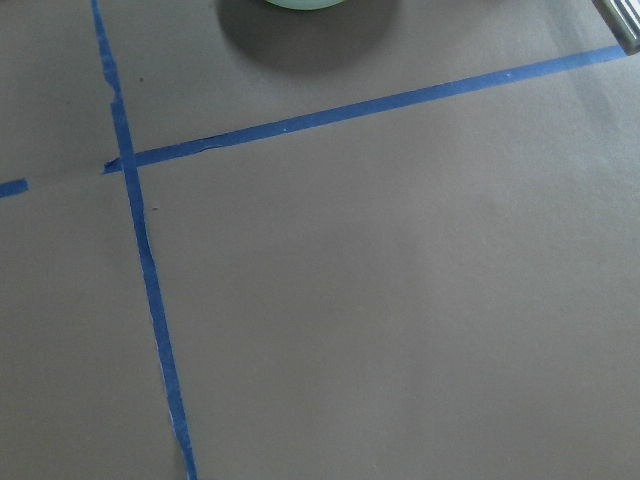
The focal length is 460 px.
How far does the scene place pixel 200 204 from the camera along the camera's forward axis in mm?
328

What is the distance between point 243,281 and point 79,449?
0.157m

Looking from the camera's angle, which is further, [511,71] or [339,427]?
[511,71]

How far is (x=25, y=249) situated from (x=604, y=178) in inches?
16.39

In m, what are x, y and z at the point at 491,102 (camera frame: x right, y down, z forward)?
(0.125, -0.100, 0.339)

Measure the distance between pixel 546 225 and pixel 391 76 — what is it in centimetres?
15.5

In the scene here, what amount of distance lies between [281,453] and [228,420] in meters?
0.042

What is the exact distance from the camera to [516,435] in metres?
0.318

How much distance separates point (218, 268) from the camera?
1.064ft

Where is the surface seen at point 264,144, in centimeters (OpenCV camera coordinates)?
(-4.1, -6.8, 33.3)

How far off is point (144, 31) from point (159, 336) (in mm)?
222

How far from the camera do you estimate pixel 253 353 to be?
1.049 ft

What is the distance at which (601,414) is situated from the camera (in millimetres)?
320

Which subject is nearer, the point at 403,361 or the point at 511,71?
the point at 403,361

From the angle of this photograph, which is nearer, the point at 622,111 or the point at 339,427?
the point at 339,427

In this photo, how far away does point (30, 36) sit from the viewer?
33.7 centimetres

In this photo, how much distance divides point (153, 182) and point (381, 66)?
0.185 metres

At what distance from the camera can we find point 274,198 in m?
0.330

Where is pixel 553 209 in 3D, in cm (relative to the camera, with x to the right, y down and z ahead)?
(16.7, -2.1, 33.3)

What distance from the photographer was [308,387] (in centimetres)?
31.8

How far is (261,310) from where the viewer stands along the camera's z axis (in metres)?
0.322
